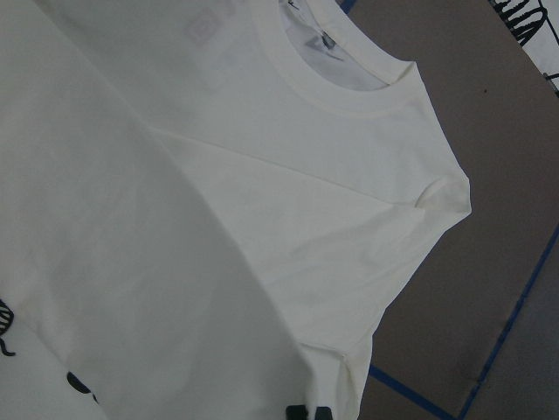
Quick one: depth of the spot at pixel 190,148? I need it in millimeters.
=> approx. 318 millimeters
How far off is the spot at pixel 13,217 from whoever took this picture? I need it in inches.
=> approx. 7.9 inches
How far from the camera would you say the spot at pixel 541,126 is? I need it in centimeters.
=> approx. 48.6 centimeters
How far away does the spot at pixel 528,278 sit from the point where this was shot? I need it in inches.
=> approx. 19.6 inches
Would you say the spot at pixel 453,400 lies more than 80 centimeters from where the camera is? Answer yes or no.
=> no
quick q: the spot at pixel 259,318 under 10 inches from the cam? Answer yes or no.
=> yes
